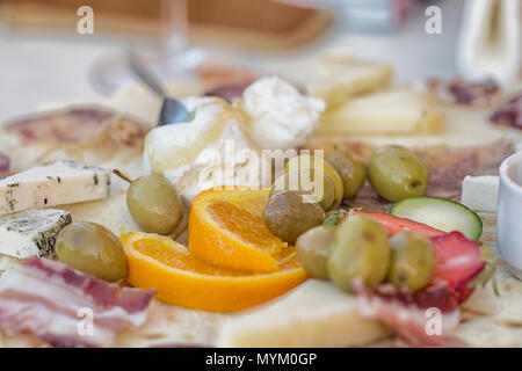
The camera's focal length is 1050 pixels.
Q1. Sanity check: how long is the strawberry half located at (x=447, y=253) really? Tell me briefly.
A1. Maybe 5.4 centimetres.

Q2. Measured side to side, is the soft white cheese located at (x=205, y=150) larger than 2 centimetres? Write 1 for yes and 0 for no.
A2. 1

